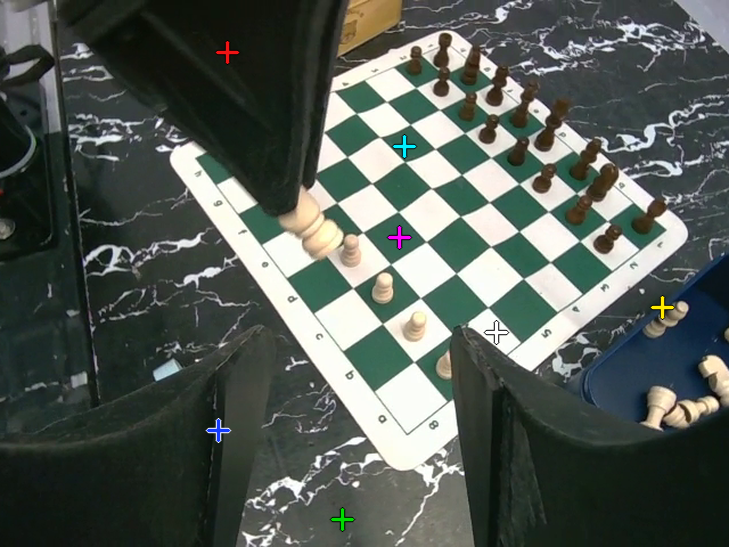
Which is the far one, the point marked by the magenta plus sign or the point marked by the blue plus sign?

the point marked by the magenta plus sign

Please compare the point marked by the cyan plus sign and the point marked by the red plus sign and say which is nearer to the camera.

the point marked by the red plus sign

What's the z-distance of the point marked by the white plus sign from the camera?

14.5 inches

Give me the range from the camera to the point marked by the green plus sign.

12.0 inches

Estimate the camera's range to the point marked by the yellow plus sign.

12.5 inches

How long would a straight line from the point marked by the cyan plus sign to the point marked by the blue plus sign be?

15.2 inches

